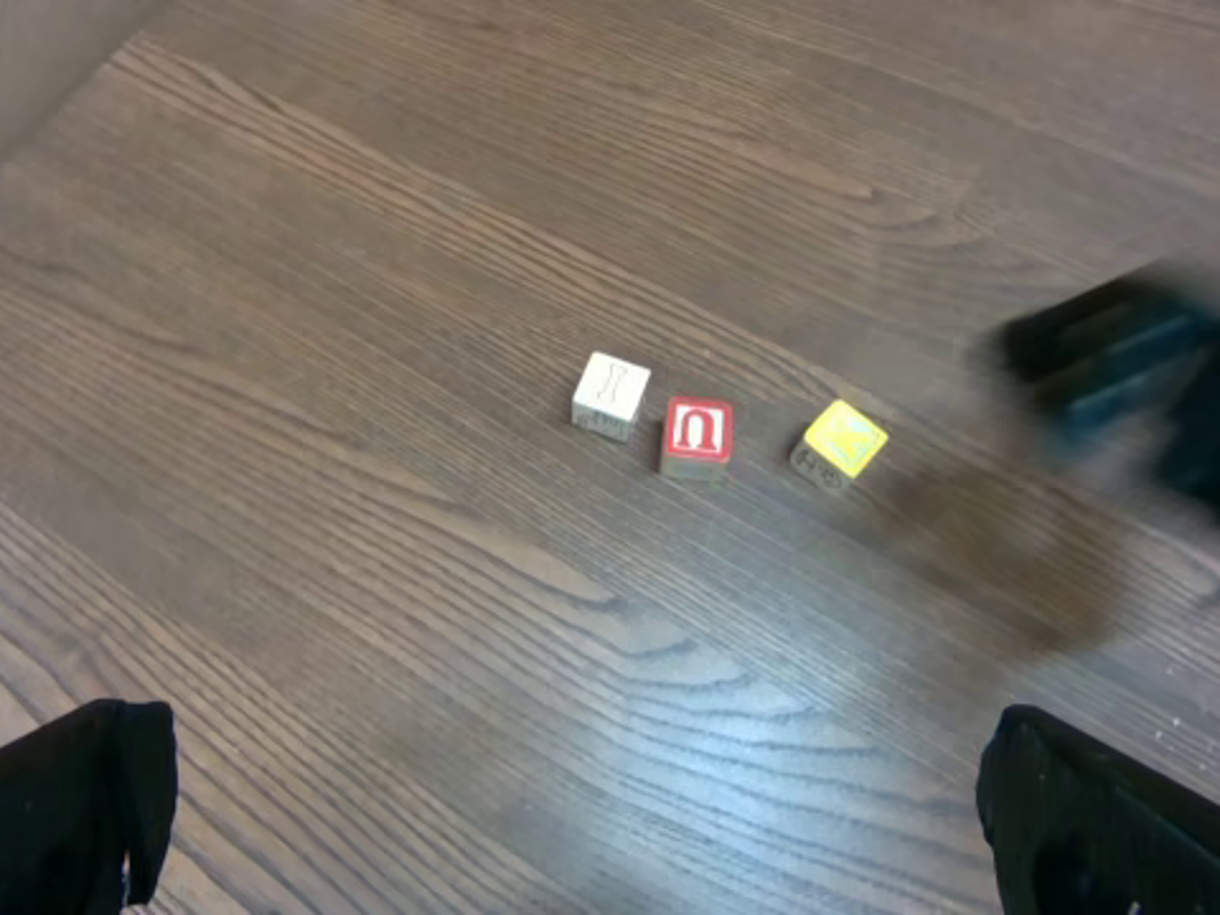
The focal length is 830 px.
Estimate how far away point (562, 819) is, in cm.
35.8
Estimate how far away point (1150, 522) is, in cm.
39.8
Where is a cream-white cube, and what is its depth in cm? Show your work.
Position in the image: (606, 405)
Edges: (597, 431), (620, 361)
Span in the image = sqrt((620 - 597)**2 + (431 - 361)**2) = 74 px
Actual span ~ 3.6 cm
Depth = focal length * actual span / span in the image = 830 * 3.6 / 74 = 40.4 cm
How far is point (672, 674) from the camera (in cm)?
37.9
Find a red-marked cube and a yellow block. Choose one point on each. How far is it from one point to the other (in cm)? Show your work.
Red-marked cube: at (695, 453), depth ~ 38.6 cm
Yellow block: at (842, 435), depth ~ 38.6 cm
Gap across the image ~ 7.0 cm
Depth gap = 38.6 - 38.6 = 0.0 cm
Distance = sqrt(gap across the image**2 + depth gap**2) = sqrt(7.0**2 + 0.0**2) = 7.0 cm
